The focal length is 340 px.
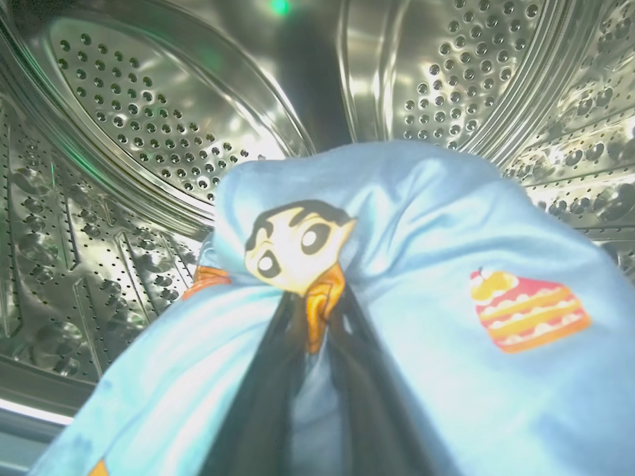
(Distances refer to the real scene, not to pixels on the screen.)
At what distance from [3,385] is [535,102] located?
0.424 metres

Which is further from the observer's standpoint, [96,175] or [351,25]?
[96,175]

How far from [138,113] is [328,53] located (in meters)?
0.207

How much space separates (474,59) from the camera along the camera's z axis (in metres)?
0.311

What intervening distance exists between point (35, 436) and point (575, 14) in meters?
0.444

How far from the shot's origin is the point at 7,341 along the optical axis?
0.219 metres

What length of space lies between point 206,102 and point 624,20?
0.354m

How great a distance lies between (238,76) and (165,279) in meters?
0.206

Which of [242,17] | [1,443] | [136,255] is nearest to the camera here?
[1,443]

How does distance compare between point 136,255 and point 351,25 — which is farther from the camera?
point 136,255

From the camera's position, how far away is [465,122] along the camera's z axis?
34.5 centimetres

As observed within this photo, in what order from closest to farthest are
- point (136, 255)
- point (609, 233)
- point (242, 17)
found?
point (609, 233) < point (242, 17) < point (136, 255)

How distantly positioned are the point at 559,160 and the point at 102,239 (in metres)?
0.413

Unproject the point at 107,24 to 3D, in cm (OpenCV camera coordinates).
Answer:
(-18.9, -19.2, 29.5)

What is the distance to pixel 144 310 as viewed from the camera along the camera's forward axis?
301 mm

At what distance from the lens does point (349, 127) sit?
1.082 ft

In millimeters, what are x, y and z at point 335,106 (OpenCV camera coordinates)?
(17, -126, 320)

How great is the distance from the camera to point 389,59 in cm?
30.1

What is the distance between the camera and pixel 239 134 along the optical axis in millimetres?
355

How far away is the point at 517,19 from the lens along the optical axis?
0.288m

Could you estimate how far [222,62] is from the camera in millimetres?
305

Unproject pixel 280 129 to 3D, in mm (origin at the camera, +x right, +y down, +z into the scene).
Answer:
(-38, -110, 342)

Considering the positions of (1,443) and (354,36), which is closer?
(1,443)
